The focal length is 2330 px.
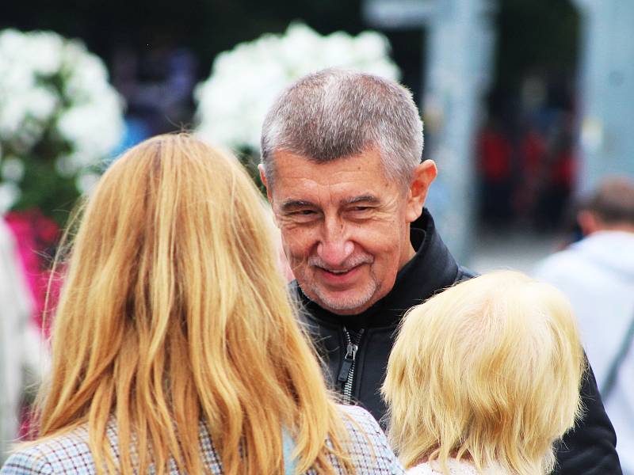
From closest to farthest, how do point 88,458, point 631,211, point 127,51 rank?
point 88,458 < point 631,211 < point 127,51

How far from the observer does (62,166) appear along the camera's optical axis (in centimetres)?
1360

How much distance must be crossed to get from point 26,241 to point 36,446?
27.5 ft

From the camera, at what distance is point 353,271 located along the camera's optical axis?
208 inches

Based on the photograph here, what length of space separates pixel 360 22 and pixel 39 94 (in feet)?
57.7

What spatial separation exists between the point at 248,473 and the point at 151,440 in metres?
0.18

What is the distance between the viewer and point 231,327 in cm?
379

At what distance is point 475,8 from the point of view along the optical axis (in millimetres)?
16234

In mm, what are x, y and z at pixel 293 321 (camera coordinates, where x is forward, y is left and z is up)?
(4020, 40, -144)

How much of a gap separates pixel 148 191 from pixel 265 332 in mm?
308

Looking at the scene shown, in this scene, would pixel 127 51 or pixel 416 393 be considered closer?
pixel 416 393

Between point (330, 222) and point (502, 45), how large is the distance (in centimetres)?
3128

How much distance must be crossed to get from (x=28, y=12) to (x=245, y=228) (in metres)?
26.0

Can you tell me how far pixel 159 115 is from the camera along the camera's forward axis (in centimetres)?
3105

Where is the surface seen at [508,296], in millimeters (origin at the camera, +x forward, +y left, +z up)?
(4625, -380, -117)

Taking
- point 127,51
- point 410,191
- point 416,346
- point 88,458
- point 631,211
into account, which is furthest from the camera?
point 127,51

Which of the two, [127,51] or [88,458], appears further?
[127,51]

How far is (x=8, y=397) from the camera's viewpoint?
9094mm

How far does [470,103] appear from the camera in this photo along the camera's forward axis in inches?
663

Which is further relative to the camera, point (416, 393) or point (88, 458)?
point (416, 393)

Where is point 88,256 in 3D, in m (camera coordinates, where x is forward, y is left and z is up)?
(3.85, 0.38, -0.03)

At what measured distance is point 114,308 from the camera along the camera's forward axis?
12.3ft

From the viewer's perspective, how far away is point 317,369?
158 inches
